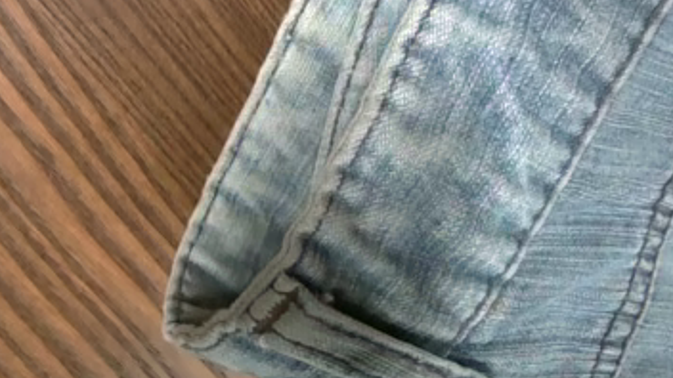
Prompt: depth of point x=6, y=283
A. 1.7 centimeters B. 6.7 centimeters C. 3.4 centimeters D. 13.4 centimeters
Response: D. 13.4 centimeters

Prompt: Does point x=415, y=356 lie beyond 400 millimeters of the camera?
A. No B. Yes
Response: A. No

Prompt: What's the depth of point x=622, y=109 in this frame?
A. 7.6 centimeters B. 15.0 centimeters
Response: B. 15.0 centimeters

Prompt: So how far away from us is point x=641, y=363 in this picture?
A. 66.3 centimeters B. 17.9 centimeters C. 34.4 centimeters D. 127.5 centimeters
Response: B. 17.9 centimeters

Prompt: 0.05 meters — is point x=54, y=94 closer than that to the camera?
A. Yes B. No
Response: B. No

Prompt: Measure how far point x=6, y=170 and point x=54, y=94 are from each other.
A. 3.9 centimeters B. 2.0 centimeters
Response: B. 2.0 centimeters

